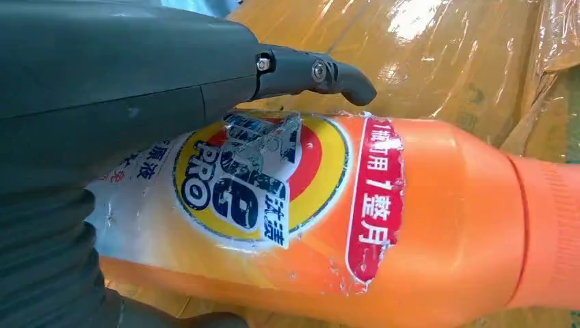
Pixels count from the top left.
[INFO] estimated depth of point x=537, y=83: 18 centimeters
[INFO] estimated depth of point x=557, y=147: 16 centimeters
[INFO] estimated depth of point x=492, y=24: 21 centimeters
